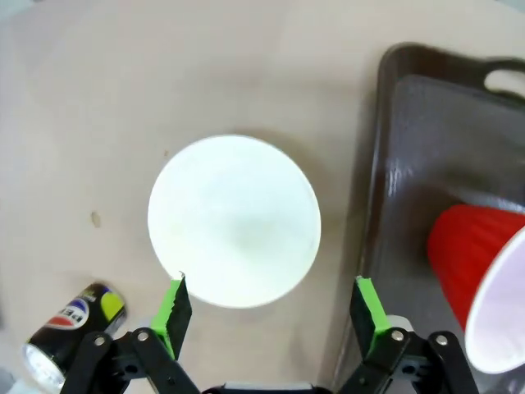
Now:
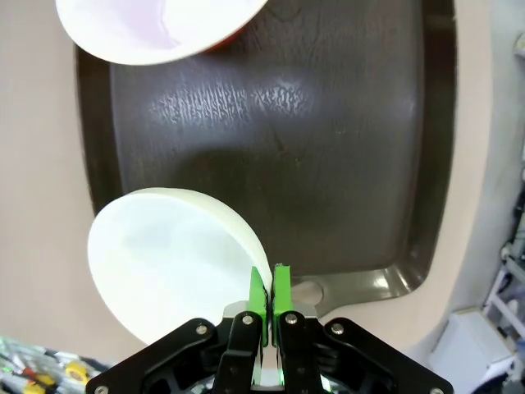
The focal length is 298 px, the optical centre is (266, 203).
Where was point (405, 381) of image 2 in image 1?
on the gripper
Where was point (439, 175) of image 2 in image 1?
out of view
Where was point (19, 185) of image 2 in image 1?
[220, 341]
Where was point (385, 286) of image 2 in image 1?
out of view
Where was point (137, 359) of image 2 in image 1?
on the gripper
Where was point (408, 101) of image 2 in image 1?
out of view
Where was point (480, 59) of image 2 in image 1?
out of view
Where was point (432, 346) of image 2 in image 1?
out of view
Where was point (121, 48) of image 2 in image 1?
[486, 357]
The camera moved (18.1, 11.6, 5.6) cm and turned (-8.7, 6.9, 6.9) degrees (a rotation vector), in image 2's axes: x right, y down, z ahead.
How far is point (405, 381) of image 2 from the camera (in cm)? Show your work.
In image 1: it moves with the camera, so can't triangulate
Depth by eye ≈ 6.9 cm
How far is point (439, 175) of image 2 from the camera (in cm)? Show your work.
In image 1: out of view, so can't triangulate
Depth by eye ≈ 21.9 cm
